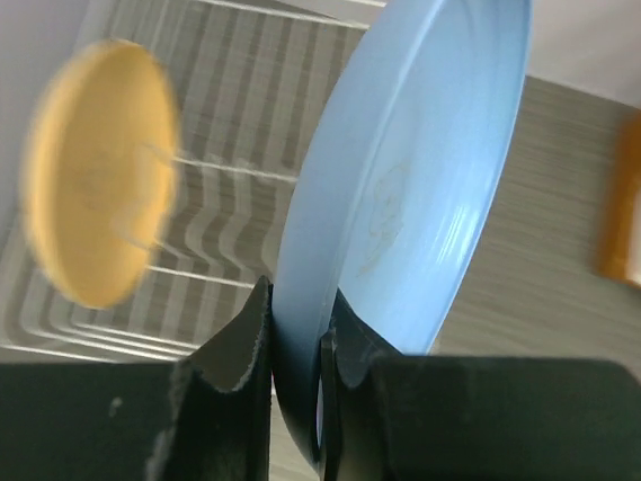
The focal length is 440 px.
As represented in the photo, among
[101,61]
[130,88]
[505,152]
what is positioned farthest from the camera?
[130,88]

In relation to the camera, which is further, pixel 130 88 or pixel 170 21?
pixel 170 21

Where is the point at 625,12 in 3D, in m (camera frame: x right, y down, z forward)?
(0.275, -0.205, 0.397)

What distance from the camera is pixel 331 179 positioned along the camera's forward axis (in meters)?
0.092

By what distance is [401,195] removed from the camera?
7.66 inches

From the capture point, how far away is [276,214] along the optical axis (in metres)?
0.442

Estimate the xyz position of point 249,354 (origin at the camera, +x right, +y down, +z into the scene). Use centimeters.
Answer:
(-1.3, 2.1, 8.3)

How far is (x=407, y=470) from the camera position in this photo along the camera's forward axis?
0.032 meters

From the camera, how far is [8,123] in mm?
422

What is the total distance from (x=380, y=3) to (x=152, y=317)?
387 mm

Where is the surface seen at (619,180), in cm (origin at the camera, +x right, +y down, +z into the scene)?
(30.4, -6.1, 45.2)

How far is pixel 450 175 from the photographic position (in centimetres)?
22.1

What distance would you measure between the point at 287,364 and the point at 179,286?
13.36 inches

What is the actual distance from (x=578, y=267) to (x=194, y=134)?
0.416 metres

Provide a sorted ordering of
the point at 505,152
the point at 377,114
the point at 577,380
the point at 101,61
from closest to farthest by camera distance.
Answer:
the point at 577,380, the point at 377,114, the point at 505,152, the point at 101,61

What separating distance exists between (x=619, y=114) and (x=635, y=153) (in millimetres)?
82

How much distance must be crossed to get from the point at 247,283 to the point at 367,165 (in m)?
0.351

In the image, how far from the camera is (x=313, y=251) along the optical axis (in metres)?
0.095

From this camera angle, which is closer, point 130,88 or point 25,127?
point 130,88

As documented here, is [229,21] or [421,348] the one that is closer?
[421,348]

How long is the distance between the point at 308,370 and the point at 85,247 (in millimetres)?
274

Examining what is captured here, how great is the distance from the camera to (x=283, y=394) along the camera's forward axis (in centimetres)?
11.0

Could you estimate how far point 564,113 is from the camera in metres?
0.491
